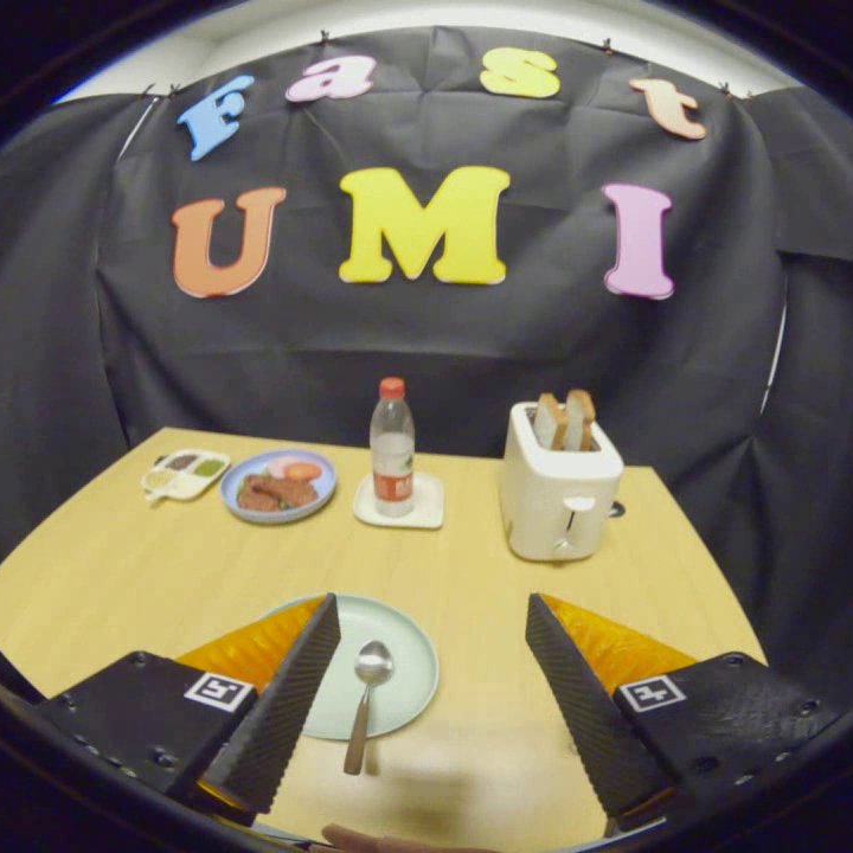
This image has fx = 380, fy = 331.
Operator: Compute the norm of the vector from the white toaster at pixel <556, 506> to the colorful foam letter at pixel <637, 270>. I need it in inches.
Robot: 24.3 inches
